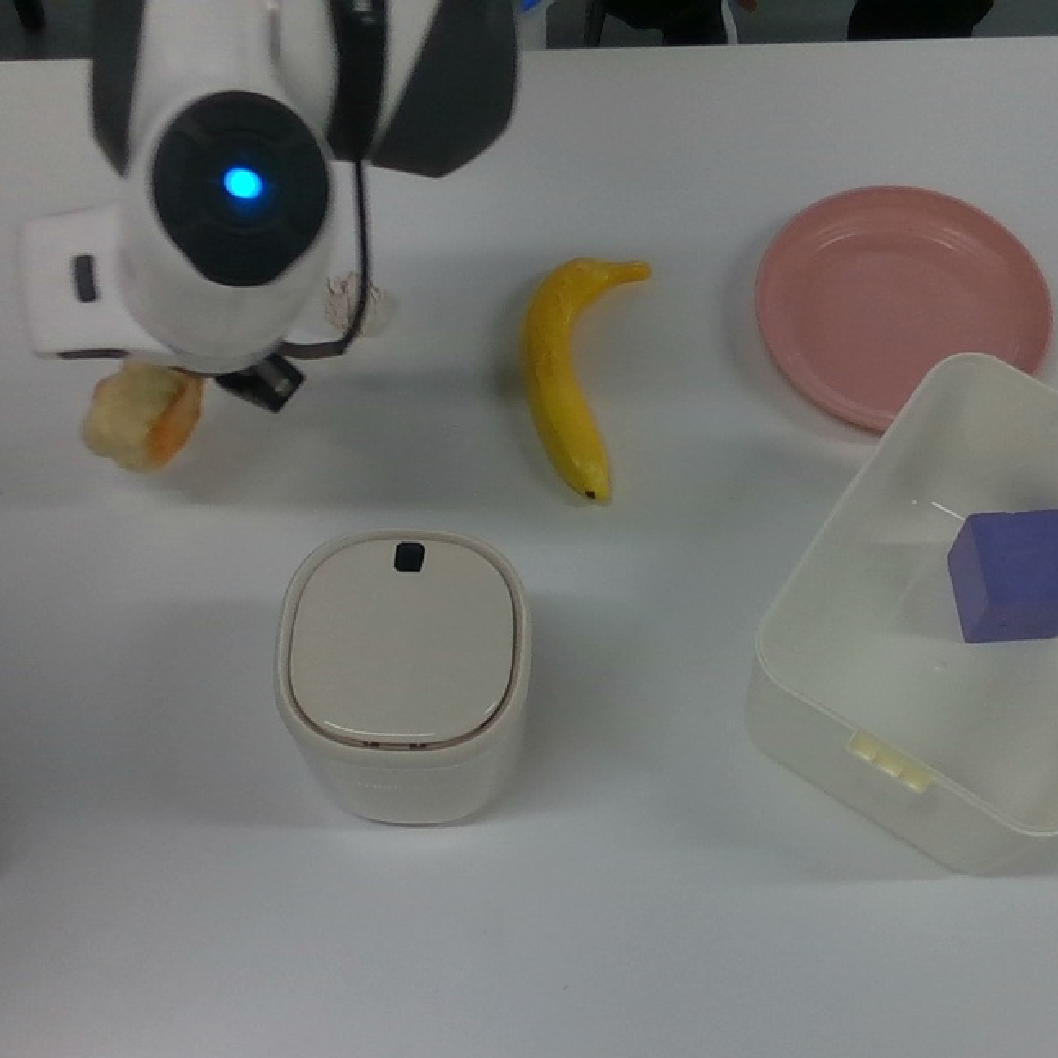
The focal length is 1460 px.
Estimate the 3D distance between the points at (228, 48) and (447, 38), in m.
0.094
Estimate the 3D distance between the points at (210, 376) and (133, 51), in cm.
21.1
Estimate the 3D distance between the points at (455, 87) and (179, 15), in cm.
11.5
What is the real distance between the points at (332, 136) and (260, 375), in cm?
21.0
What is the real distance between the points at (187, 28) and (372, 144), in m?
0.095
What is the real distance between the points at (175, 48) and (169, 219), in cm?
7.3
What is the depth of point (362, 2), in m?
0.597
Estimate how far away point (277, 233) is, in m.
0.559
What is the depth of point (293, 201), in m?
0.558
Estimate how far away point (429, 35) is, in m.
0.606
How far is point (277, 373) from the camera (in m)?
0.812
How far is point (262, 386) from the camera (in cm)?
82.3
